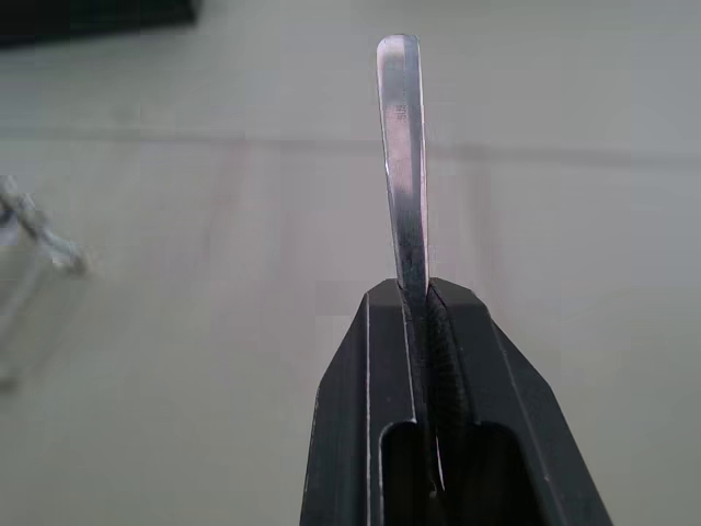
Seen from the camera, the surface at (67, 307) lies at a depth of 18.1 cm.
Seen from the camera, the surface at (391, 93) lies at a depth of 10.4 cm.
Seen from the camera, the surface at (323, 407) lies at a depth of 6.4 cm.
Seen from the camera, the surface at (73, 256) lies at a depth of 19.4 cm.
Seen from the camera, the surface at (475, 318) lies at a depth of 7.3 cm.
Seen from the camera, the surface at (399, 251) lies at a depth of 9.1 cm.
